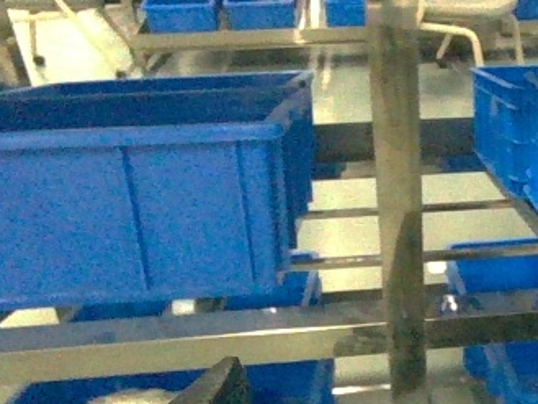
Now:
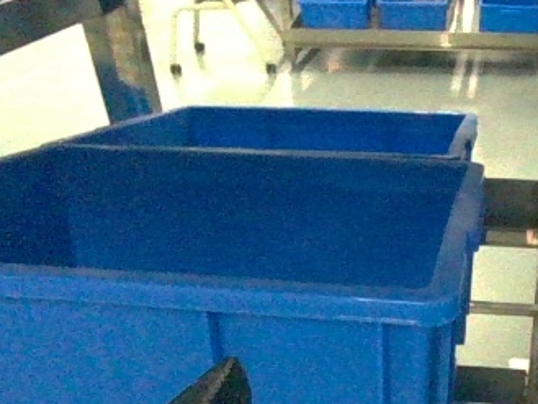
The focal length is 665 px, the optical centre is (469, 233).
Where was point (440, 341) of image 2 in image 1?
[275, 153]
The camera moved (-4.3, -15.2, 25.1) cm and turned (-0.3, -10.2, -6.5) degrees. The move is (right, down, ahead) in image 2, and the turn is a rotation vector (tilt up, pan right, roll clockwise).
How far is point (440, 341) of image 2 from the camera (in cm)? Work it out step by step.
Match in image 1: (275, 153)
Lens distortion: small
With the camera's turn undone = (275, 153) rotated by (0.3, 10.2, 6.5) degrees = (408, 138)
Disparity in y = 138 − 341 = -203 px
Pixels from centre = 138 − 233 = -95 px
Depth = (focal length × move down − pixels from centre × move ahead) ÷ disparity = (665 × (-15.2) − (-95) × 25.1) ÷ (-203) = (-10108 − (-2384.5)) ÷ (-203) = -7723.5 ÷ (-203) = 38.0 cm
